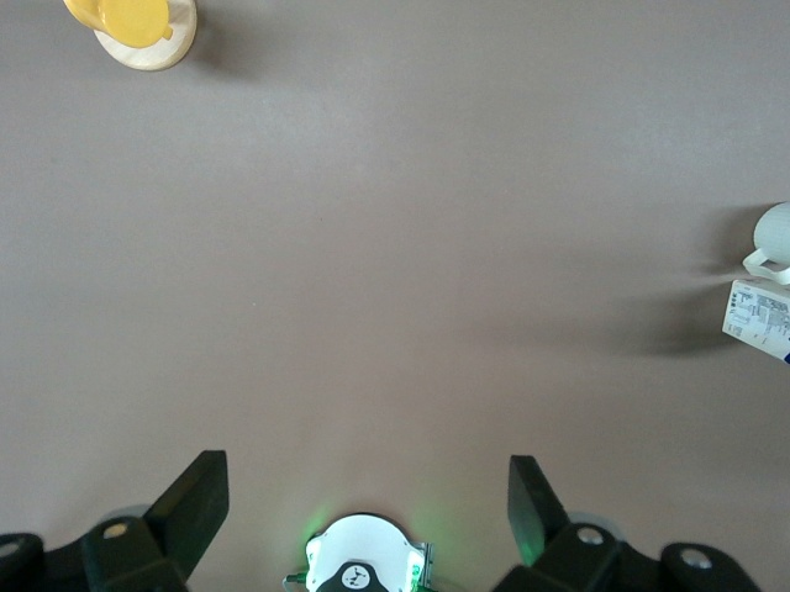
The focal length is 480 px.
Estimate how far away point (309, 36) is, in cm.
57.8
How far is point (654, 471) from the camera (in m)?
0.69
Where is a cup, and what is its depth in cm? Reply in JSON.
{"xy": [772, 231], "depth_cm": 56.3}
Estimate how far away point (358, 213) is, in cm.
63.0
